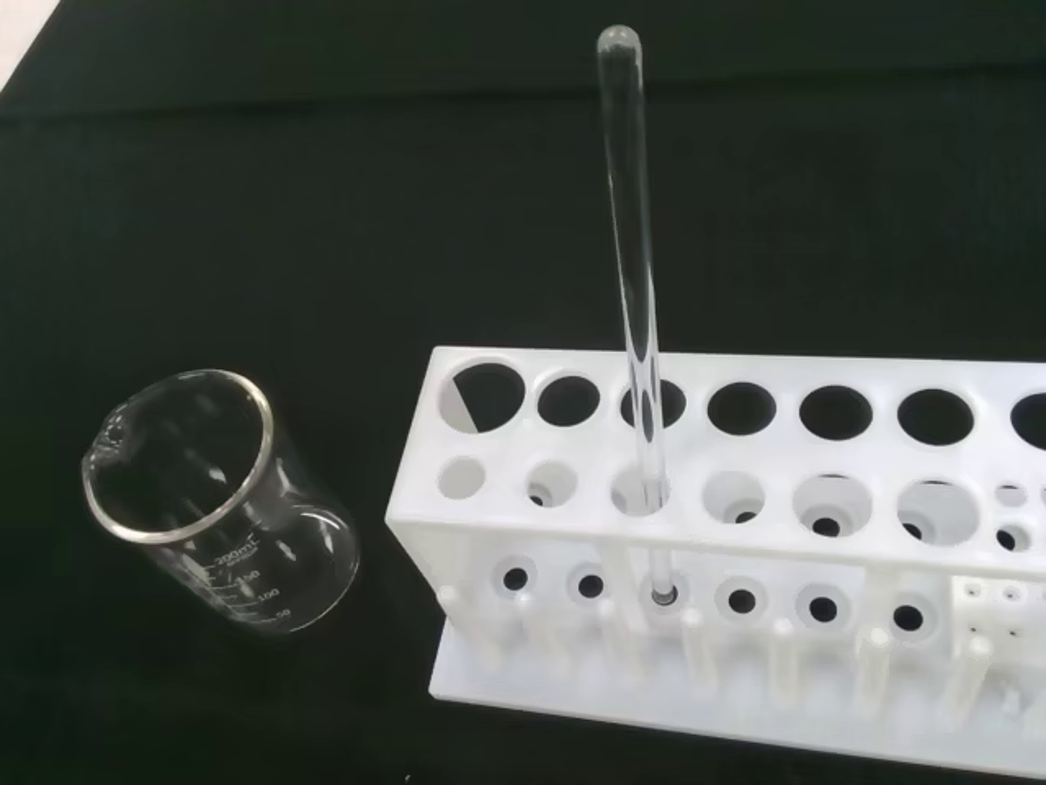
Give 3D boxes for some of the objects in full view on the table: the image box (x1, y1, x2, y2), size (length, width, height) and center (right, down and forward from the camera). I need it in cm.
1. glass beaker: [82, 370, 360, 633], [7.1, 6.5, 9.6], [-11.0, 4.6, 38.4] cm

